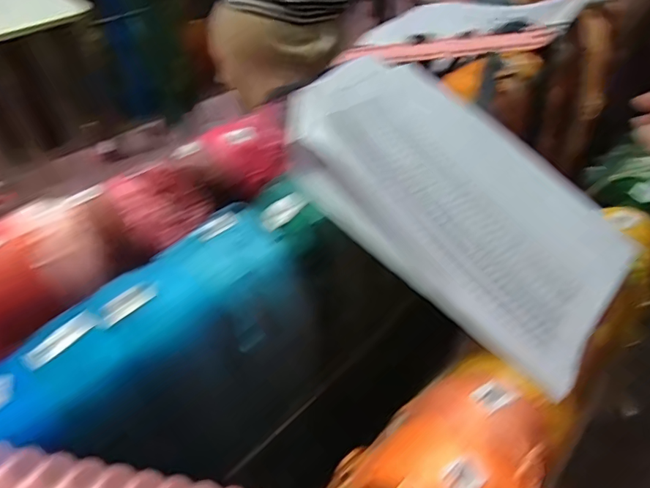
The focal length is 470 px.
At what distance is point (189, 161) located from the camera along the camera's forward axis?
0.496m

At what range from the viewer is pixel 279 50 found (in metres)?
1.000

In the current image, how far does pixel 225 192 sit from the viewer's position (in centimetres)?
52.7

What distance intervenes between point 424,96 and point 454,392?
0.920 feet

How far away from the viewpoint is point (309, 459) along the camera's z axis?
523 mm

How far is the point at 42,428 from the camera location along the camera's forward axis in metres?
0.256

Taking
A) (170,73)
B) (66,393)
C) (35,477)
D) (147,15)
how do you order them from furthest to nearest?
1. (170,73)
2. (147,15)
3. (66,393)
4. (35,477)

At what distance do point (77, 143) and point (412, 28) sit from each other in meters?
1.156

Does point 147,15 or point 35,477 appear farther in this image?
point 147,15

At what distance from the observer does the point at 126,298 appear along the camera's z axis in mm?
303

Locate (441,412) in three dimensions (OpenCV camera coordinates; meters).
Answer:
(0.086, 0.124, 0.348)

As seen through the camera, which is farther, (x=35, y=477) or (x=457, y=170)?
(x=457, y=170)

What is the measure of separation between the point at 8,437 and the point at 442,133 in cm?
40.1

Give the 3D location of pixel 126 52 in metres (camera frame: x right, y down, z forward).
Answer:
(-0.638, -0.617, 1.518)

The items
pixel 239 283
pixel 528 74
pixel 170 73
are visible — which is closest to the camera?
pixel 239 283

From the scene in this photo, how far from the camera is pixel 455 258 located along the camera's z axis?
0.388m

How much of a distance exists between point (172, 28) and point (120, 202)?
1283mm

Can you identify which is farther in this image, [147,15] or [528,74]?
[147,15]

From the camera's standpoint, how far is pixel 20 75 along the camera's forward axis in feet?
4.042

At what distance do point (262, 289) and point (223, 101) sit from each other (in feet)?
5.273

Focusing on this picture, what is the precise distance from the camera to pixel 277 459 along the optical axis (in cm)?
51.4

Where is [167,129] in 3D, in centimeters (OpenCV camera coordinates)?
(-61.5, -44.9, 184.7)

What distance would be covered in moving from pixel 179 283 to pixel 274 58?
2.675 ft
